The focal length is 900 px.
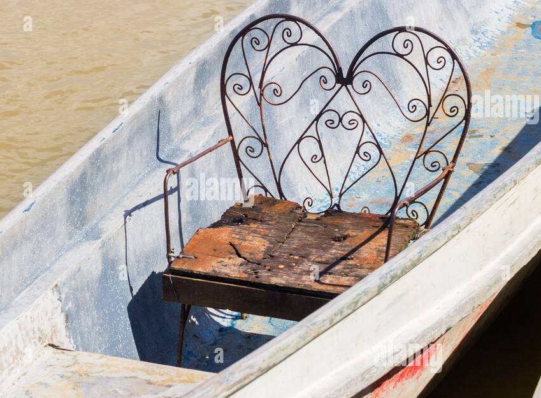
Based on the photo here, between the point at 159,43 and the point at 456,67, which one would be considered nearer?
the point at 456,67

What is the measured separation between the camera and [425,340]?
305 cm

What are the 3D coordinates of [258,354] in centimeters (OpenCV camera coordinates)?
(-3, 40, 235)

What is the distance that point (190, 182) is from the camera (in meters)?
3.80

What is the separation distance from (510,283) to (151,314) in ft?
4.83

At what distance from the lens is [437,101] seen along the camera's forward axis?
5383mm

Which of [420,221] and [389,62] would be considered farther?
[389,62]

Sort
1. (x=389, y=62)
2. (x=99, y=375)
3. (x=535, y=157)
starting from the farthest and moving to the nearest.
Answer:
(x=389, y=62) > (x=535, y=157) > (x=99, y=375)

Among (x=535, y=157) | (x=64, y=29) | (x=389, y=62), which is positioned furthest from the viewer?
(x=64, y=29)

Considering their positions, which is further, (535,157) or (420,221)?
(420,221)

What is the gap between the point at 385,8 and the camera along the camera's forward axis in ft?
18.0

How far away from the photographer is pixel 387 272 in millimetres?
2738

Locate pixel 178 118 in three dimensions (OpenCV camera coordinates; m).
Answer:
(-0.40, -0.35, 3.92)

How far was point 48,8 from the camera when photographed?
784cm

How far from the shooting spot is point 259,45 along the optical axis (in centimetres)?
433

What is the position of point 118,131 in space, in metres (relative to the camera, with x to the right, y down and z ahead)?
(-0.58, -0.26, 3.46)

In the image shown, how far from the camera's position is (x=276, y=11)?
15.0 feet

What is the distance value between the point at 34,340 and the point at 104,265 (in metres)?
0.43

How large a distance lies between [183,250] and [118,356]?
46 cm

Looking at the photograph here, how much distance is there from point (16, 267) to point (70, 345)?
0.35m

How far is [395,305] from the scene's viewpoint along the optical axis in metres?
2.88

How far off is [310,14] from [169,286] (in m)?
2.21

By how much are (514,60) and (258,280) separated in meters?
3.30
